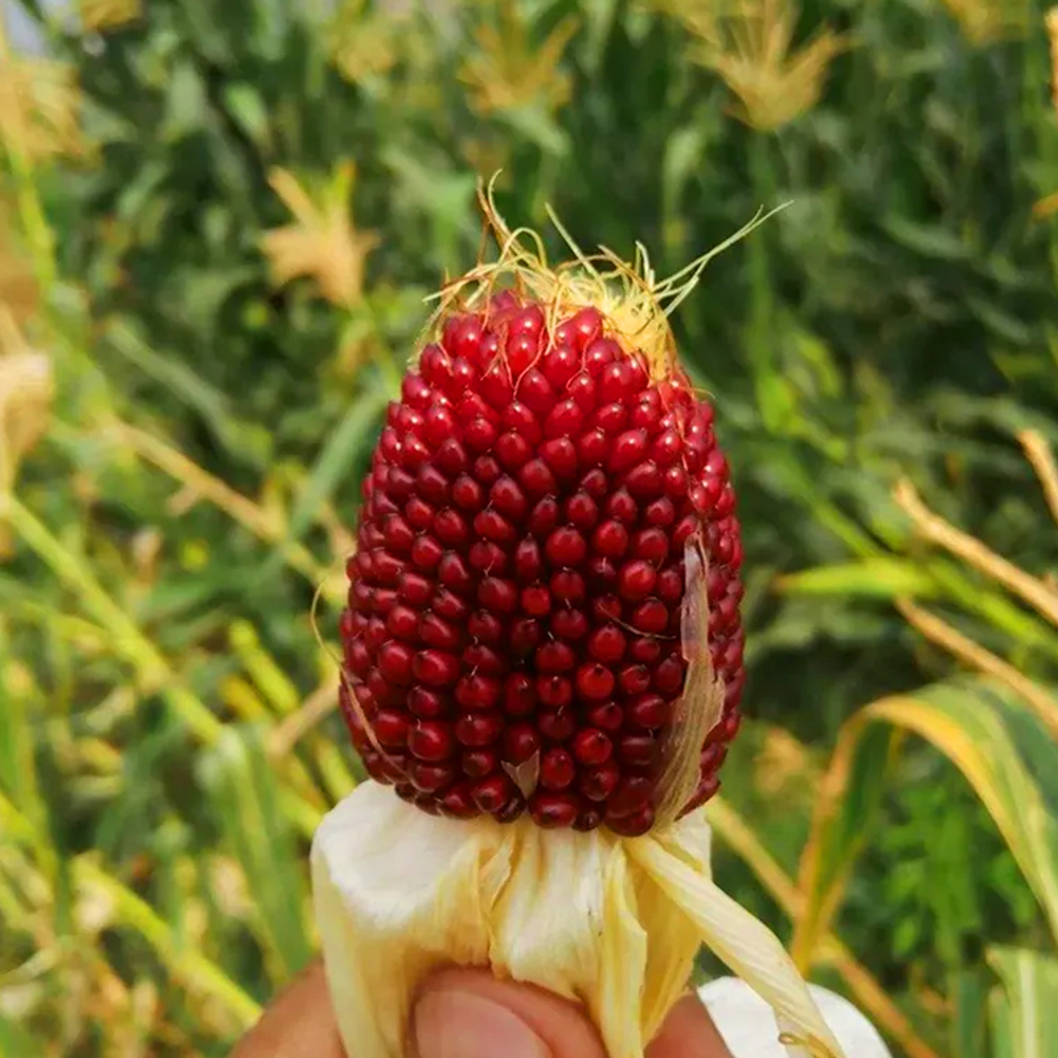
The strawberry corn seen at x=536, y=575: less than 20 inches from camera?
Yes
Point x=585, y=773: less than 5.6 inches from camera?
No
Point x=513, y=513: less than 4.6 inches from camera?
No
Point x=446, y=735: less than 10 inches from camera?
Yes
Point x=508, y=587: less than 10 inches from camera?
Yes
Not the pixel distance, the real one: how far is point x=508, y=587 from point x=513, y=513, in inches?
0.3 inches
